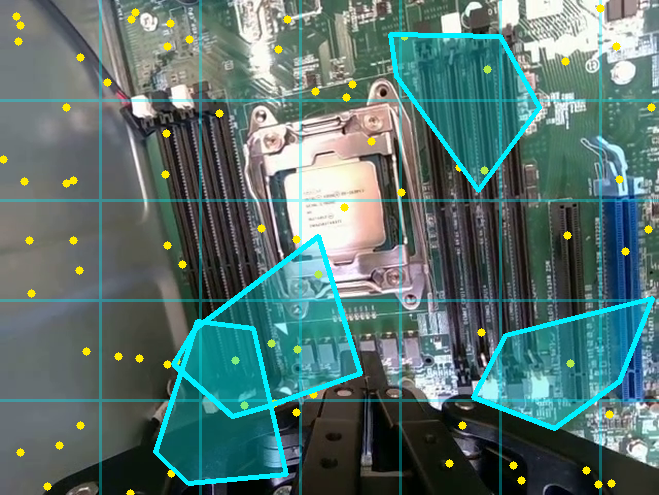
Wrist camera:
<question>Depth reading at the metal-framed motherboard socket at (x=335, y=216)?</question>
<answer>Approximately 18.5cm</answer>
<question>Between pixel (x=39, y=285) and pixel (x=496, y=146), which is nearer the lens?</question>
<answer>Pixel (x=39, y=285)</answer>
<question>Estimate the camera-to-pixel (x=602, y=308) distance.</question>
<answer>Approximately 17.8cm</answer>
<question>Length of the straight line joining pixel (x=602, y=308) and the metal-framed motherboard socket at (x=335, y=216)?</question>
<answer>Approximately 12.5cm</answer>
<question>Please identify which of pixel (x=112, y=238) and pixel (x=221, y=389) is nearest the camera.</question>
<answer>Pixel (x=112, y=238)</answer>
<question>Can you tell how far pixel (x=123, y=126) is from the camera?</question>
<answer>Approximately 19.5cm</answer>
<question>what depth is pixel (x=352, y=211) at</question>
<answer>Approximately 18.3cm</answer>
